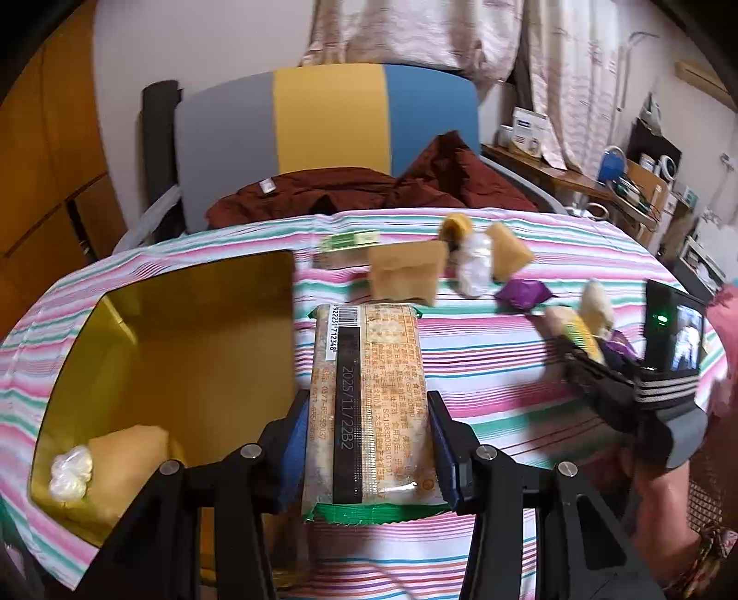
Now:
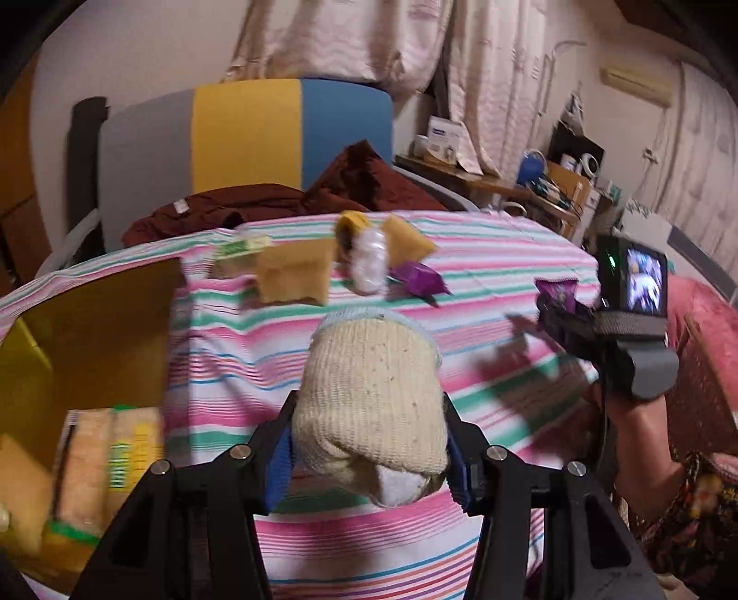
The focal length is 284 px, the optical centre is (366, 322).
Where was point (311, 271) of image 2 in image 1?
[422, 274]
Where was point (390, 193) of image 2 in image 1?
[480, 185]
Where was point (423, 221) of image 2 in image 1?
[517, 222]
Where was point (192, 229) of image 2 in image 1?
[280, 210]
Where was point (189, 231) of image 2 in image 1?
[282, 213]
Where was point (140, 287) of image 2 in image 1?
[245, 275]
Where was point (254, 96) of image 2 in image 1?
[338, 80]
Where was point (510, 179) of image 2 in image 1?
[592, 176]
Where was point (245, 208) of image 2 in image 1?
[334, 191]
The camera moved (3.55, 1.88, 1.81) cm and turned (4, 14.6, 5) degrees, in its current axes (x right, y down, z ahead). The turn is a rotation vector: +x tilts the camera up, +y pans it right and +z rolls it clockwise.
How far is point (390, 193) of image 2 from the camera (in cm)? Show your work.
Same point in image 1: (480, 185)
Lens distortion: too large to triangulate
Depth ≈ 80.1 cm
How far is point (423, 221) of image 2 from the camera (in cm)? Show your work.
Same point in image 1: (517, 222)
Lens distortion: too large to triangulate
Depth ≈ 51.9 cm
